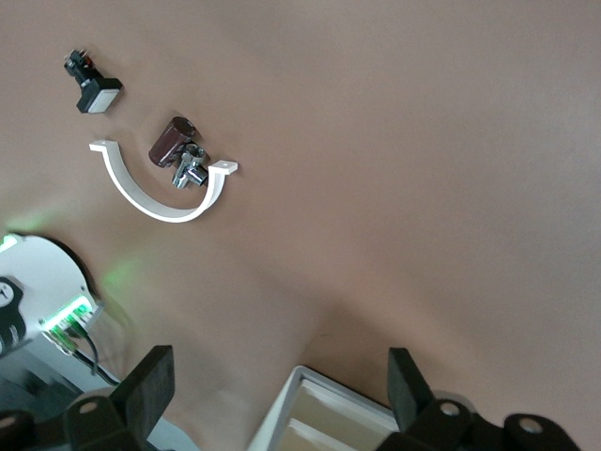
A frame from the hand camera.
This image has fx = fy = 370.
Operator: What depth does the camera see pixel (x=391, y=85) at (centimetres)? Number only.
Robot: 33.9
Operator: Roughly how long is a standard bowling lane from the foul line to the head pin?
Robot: It is 60 feet, or about 18.3 metres, long.
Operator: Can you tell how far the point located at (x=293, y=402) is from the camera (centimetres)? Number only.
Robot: 51.7
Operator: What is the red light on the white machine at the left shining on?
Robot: The light is green, not red.
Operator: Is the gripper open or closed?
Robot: It's open.
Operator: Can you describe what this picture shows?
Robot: A wrist camera looks down on a plain tan surface holding a white curved bracket, a few small parts with dark and metallic pieces, and a pale open container, with black gripper fingers and part of a white machine with green lights at the edges.
